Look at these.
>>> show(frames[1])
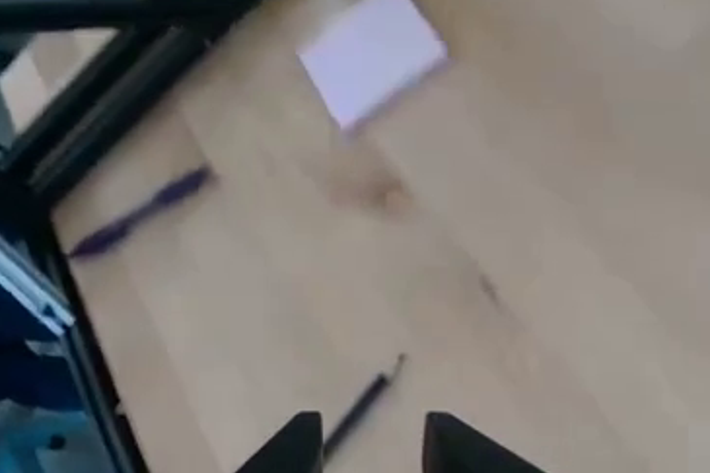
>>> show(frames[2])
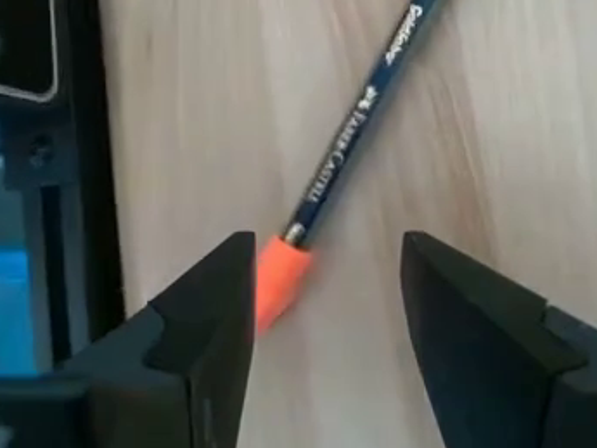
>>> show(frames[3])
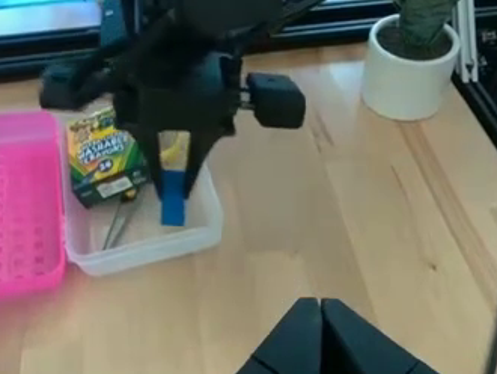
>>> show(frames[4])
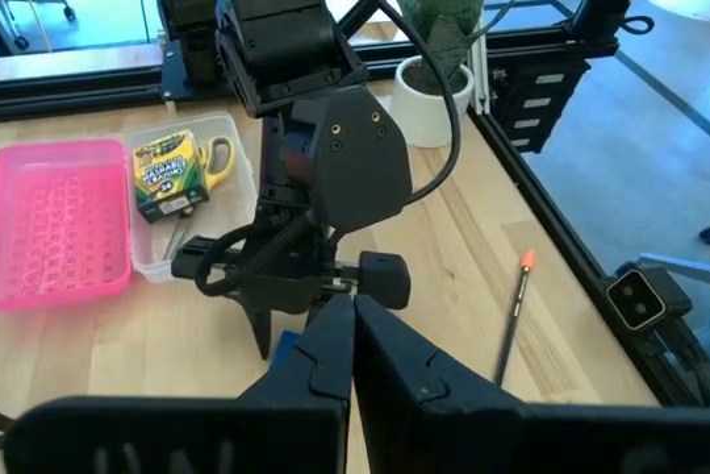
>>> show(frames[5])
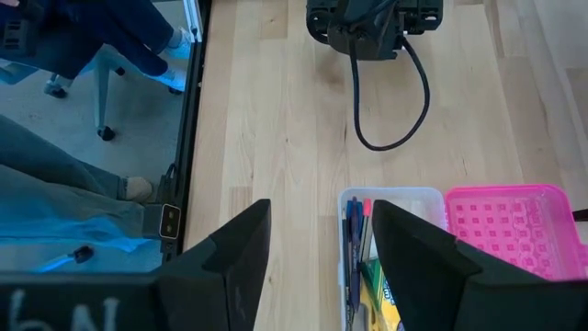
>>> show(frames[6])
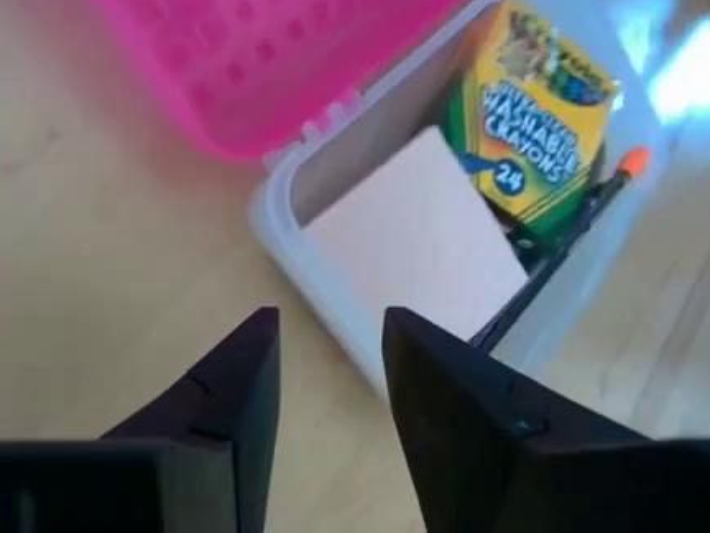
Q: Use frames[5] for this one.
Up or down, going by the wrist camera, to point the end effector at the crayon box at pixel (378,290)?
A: Head down to aim at the crayon box at pixel (378,290).
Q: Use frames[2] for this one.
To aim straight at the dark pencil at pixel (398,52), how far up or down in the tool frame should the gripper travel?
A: Offset is 33 mm up.
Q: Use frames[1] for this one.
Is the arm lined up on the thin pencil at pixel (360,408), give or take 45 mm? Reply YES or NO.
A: NO
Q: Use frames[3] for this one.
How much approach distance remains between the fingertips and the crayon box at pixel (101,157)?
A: The crayon box at pixel (101,157): 360 mm.
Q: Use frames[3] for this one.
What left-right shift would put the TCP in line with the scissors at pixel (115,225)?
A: That's 160 mm left.
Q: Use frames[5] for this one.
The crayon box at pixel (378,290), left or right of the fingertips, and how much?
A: 88 mm right, more or less.
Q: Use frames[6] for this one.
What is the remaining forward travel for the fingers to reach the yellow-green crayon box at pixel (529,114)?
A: About 137 mm, forward only.
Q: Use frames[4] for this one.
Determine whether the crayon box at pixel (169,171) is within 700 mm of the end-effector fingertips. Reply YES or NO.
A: YES
